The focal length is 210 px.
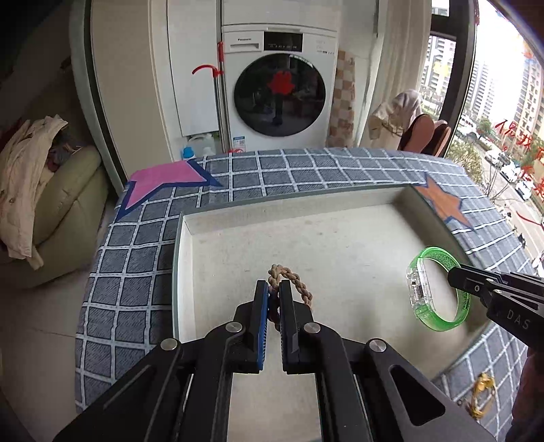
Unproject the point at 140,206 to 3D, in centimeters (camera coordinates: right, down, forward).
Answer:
(-18.7, -3.6, 25.1)

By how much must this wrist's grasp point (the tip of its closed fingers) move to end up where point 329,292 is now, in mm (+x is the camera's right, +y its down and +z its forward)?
(49, 17, 44)

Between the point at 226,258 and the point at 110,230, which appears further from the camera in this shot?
the point at 110,230

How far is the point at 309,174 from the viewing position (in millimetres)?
295

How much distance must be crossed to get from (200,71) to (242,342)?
3.710ft

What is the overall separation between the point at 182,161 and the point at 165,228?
14.9 cm

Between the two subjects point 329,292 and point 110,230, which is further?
point 110,230

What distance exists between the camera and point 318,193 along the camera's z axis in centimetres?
21.9

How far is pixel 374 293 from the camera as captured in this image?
173mm

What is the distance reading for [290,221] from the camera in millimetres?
229

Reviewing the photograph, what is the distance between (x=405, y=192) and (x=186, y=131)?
1123 mm

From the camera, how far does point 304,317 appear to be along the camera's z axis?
0.090 m

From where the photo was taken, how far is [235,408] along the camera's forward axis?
0.364ft

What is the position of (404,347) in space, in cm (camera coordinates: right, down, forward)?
(11.2, 9.9, 13.6)

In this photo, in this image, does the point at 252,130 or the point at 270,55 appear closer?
the point at 270,55

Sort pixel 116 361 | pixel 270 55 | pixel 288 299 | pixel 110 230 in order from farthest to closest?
pixel 270 55
pixel 110 230
pixel 116 361
pixel 288 299

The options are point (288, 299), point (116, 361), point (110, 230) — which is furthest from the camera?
point (110, 230)

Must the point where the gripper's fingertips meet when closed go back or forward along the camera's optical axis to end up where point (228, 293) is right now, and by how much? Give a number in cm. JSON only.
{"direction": "forward", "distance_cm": 4.3}

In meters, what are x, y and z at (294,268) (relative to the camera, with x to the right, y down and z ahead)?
(0.019, 0.033, 0.191)

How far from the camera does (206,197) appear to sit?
0.858 feet

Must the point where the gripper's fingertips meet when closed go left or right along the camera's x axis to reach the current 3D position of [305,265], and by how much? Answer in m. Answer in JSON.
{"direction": "right", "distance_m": 0.029}

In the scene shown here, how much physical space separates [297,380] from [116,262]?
0.732ft

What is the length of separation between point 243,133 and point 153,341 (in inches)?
44.19

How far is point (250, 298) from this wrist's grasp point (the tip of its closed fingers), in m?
0.050

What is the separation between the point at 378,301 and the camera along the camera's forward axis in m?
0.167

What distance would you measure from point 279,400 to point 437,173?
0.477 meters

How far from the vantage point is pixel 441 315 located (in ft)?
0.497
